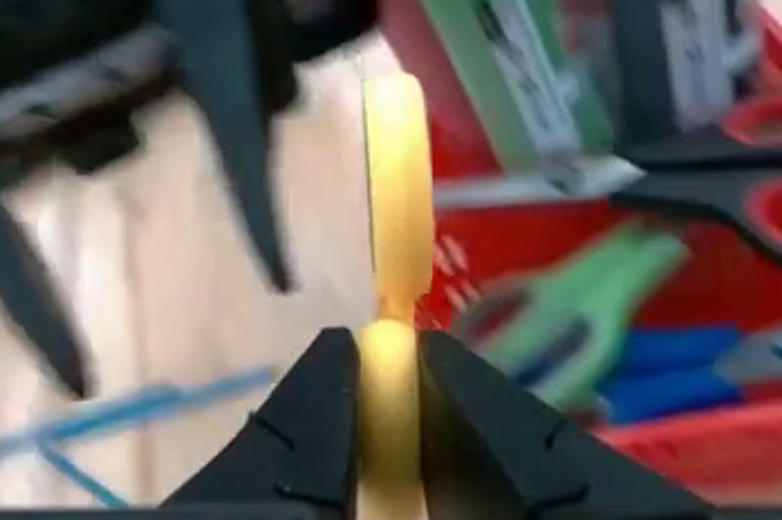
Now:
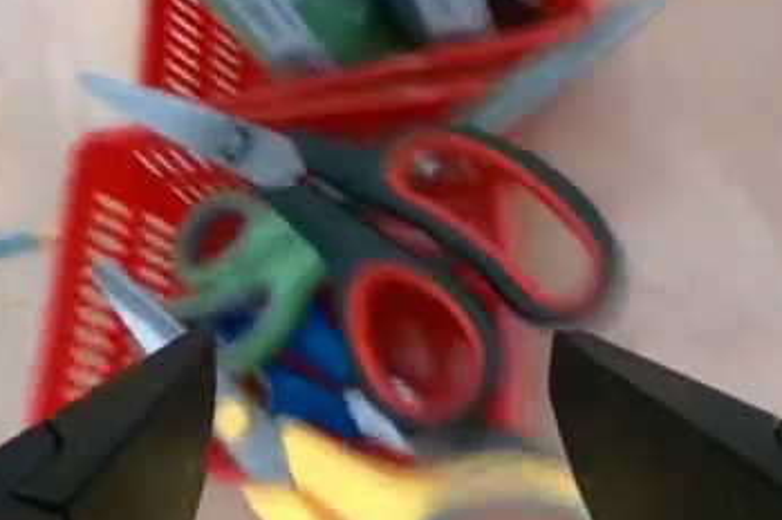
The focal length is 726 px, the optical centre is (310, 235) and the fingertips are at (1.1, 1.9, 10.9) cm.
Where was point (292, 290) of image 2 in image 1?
[615, 309]
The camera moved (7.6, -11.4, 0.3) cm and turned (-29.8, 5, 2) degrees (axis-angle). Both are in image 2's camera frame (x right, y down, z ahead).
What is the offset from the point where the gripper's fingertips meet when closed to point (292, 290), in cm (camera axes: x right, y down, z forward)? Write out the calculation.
Same point in image 1: (615, 309)
Lens distortion: small
Without the rotation = (615, 309) rotated by (29.8, -5, -2) degrees = (561, -95)
Disparity in y = -95 - 290 = -385 px
Pixels from centre = -95 - 235 = -330 px
Depth = (focal length * move down - pixels from centre * move ahead) / disparity = (726 * (-11.4) - (-330) * 0.3) / (-385) = (-8276.4 - (-99)) / (-385) = -8177.4 / (-385) = 21.2 cm
Right of the camera = (x - centre x) * depth / focal length = (292 - 310) * 21.2 / 726 = -0.5 cm
Down from the camera = (y - centre y) * depth / focal length = (290 - 235) * 21.2 / 726 = 1.6 cm
Offset = (right, down, depth) - fingertips = (-0.5, 1.6, 21.2) - (1.1, 1.9, 10.9) = (-1.6, -0.3, 10.3) cm
Between the fingers? no
